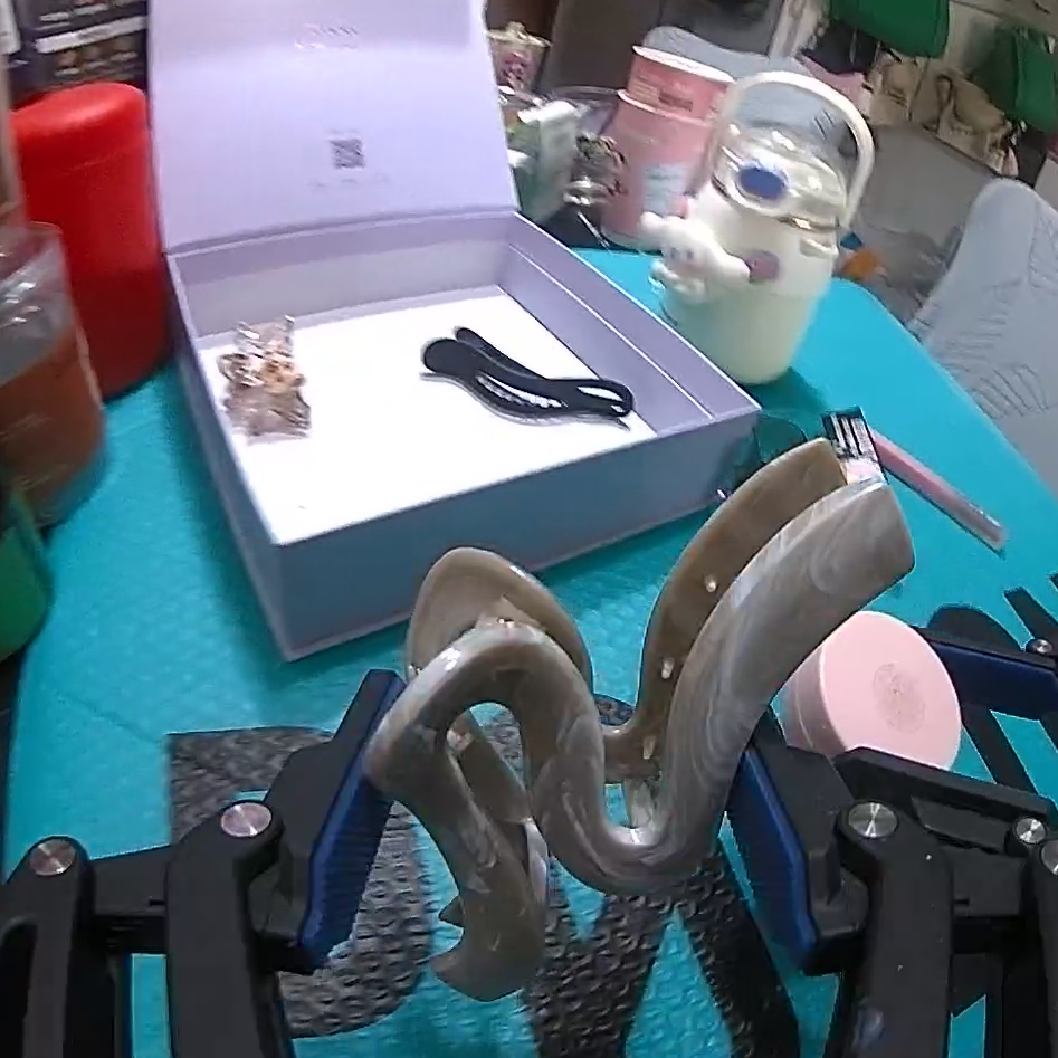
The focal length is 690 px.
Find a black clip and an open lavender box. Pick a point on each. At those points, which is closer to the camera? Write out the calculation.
Black clip: at (527, 389), depth ≈ 34.5 cm
Open lavender box: at (511, 523), depth ≈ 24.8 cm
Compare the depths: 24.8 < 34.5
Closer to the camera: open lavender box
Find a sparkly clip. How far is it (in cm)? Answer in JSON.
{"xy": [265, 378], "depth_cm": 28.6}
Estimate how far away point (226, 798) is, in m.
0.18
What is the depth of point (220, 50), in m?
0.29
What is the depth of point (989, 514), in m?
0.39
